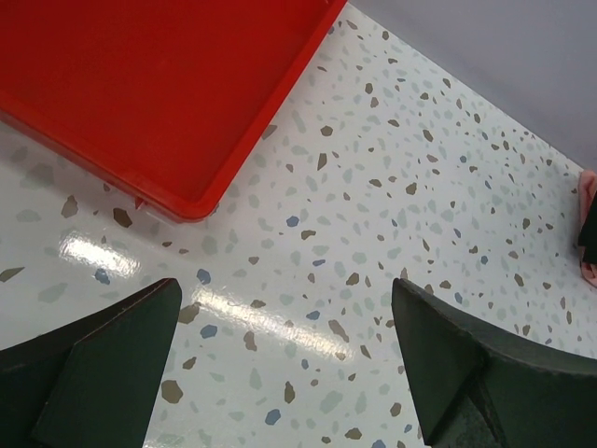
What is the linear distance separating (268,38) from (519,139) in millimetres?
467

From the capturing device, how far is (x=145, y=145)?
35.8cm

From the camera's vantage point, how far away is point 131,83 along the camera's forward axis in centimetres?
36.9

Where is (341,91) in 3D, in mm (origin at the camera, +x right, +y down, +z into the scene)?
(51, -184, 491)

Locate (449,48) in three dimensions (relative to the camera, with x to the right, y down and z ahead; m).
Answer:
(0.238, -0.294, 0.591)

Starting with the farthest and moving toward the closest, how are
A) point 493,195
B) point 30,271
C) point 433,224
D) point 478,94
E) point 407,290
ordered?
point 478,94 > point 493,195 > point 433,224 > point 30,271 > point 407,290

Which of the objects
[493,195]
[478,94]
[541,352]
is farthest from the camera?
[478,94]

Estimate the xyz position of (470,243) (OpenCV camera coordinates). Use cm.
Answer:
(23.4, 2.3, 50.9)

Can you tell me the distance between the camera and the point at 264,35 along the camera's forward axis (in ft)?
1.501

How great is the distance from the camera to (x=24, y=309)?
0.930 feet

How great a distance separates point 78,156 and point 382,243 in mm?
327

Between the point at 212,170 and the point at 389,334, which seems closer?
the point at 212,170

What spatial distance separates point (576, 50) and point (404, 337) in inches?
24.80

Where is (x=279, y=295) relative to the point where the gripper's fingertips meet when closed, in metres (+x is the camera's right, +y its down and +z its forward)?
(-0.018, 0.046, 0.225)

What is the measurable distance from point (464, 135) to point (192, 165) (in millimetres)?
427

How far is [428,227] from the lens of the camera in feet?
1.592

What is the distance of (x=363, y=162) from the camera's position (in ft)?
1.543

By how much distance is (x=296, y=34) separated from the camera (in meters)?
0.479

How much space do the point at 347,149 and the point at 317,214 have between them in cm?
10.4

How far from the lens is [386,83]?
0.534m

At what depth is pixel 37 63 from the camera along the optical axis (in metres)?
0.336

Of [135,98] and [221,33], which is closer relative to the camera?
[135,98]

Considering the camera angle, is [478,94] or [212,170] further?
[478,94]

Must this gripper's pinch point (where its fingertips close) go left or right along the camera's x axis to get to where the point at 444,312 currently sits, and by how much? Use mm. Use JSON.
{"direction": "right", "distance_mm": 49}

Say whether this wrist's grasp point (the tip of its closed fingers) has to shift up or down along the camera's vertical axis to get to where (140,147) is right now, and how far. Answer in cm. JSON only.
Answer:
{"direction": "up", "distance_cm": 10.3}

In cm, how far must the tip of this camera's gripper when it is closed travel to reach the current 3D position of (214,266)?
22.1

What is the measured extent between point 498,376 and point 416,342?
48 millimetres
